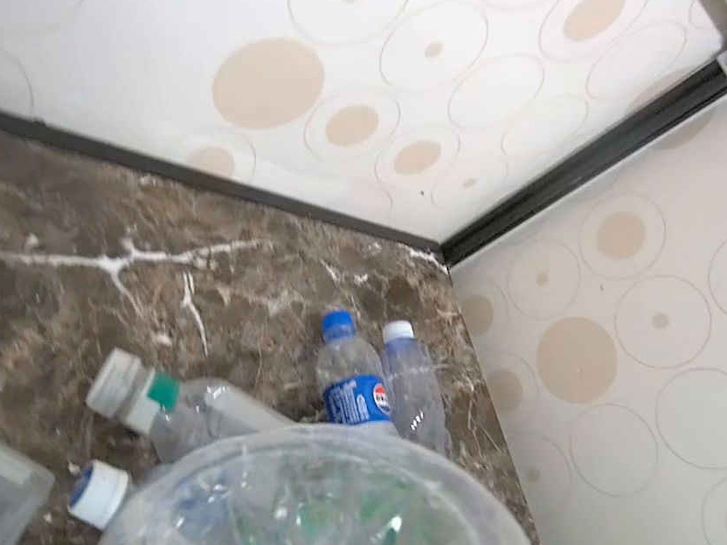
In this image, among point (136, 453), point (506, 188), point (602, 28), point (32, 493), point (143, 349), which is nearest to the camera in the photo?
point (32, 493)

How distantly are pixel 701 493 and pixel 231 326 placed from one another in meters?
0.55

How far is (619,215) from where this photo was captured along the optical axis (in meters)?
0.76

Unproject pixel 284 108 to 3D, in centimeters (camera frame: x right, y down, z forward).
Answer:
(-7.9, -14.7, 57.2)

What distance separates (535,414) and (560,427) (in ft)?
0.12

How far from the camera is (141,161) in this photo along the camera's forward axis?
1.752 feet

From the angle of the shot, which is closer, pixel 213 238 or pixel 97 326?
pixel 97 326

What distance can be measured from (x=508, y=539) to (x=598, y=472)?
2.433 ft

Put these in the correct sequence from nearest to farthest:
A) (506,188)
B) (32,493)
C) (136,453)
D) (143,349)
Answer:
(32,493)
(136,453)
(143,349)
(506,188)

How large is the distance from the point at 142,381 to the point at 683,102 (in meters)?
0.66

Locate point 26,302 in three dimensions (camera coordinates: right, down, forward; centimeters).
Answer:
(-23.0, 2.0, 38.7)

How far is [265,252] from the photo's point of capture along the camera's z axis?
22.85 inches

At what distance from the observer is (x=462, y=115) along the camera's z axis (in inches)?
25.96

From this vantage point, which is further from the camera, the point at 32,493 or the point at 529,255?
the point at 529,255

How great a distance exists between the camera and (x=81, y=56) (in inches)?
18.01

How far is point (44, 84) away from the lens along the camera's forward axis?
18.29 inches

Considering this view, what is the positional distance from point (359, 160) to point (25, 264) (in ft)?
1.24

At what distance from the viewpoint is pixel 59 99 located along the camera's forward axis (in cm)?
47.9

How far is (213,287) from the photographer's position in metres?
0.51

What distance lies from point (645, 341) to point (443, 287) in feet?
0.83

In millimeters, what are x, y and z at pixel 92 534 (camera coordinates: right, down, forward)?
(-169, 153, 350)

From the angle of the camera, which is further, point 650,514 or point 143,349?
point 650,514

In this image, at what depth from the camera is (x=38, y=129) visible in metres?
0.47
